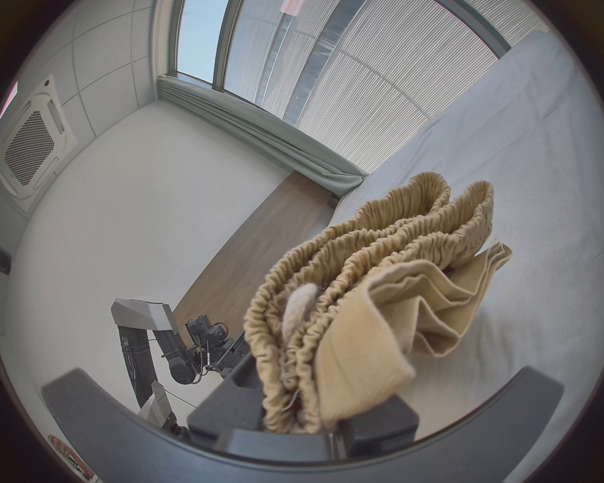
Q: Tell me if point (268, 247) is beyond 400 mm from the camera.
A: yep
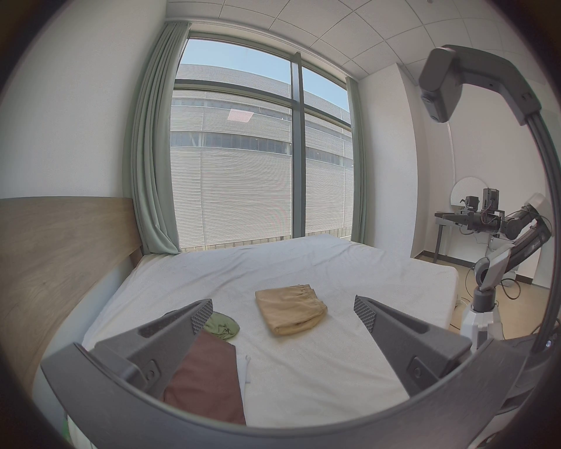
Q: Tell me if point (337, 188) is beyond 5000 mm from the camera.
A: nope
